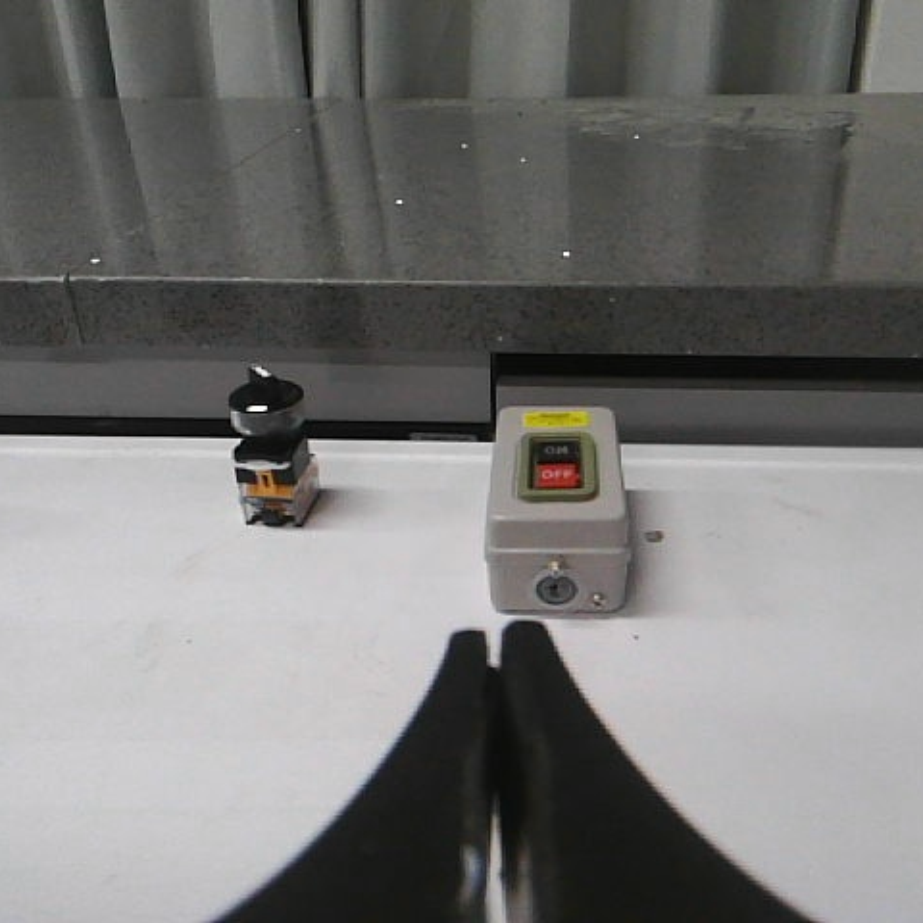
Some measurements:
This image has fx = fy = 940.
Give your best guess for how wide the grey switch box is. Use centimeters.
5.6 centimetres.
What's the range from the camera to the grey switch box in centimeters?
37.0 centimetres.
